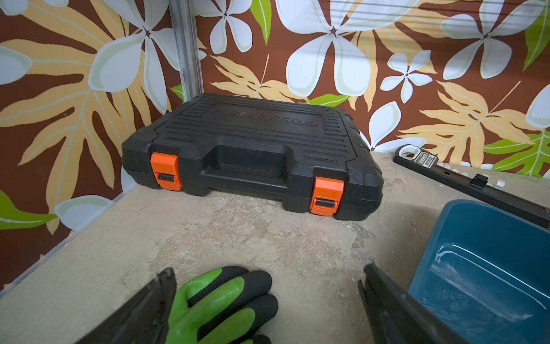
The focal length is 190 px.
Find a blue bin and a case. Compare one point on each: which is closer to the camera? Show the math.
Blue bin: at (482, 268), depth ≈ 22.1 cm
Case: at (253, 149), depth ≈ 28.0 cm
Depths: 22.1 < 28.0
Closer to the camera: blue bin
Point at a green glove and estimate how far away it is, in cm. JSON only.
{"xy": [220, 300], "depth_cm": 16.8}
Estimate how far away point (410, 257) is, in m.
0.24
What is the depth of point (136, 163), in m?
0.27
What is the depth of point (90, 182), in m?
0.29
